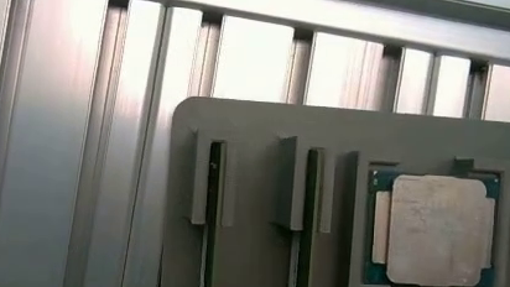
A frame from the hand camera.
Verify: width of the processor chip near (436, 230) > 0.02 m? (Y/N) Y.
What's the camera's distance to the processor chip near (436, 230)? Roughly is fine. Approximately 19 cm.
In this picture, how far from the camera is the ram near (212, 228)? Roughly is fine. Approximately 18 cm.
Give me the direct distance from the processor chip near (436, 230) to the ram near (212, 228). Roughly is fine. Approximately 9 cm.
